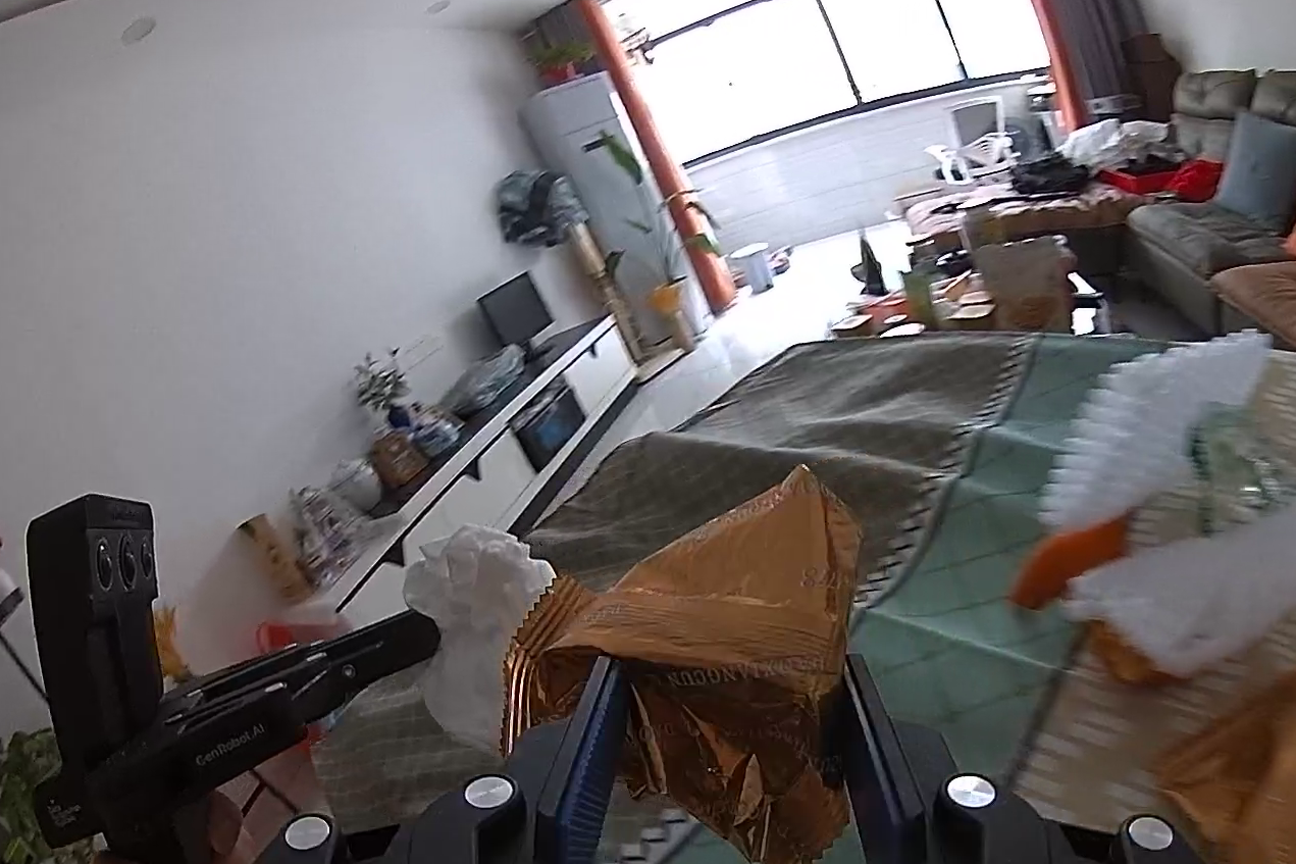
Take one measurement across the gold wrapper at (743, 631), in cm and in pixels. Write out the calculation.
Real size ≈ 7.2 cm
Endpoints: (638, 796), (832, 494)
Size in pixels = sqrt((832 - 638)^2 + (796 - 494)^2) = 359 px
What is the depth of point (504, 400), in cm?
227.2
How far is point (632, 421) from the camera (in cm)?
280.6
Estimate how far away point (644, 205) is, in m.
3.12
